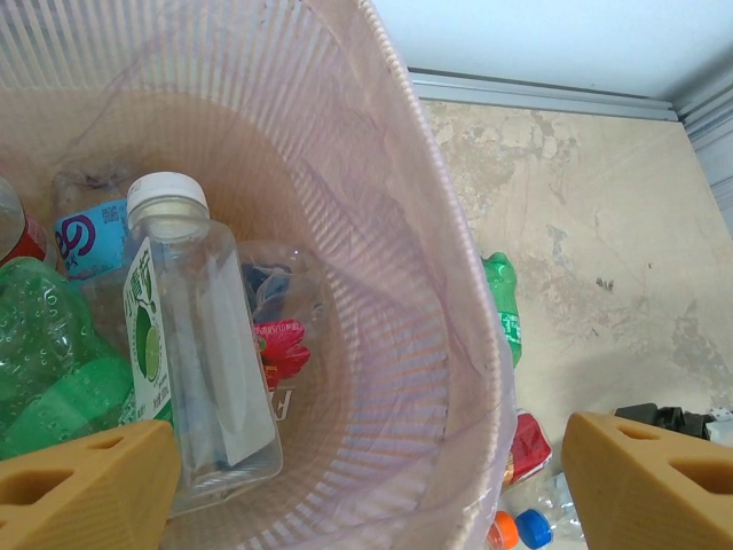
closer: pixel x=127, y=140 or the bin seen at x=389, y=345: The bin seen at x=389, y=345
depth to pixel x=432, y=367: 15.4 cm
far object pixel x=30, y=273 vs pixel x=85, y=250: Pixel x=85, y=250
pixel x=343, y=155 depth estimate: 19.4 cm
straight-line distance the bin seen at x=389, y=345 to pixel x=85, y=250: 18.0 cm
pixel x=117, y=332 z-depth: 24.3 cm
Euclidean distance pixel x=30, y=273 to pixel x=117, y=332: 7.1 cm
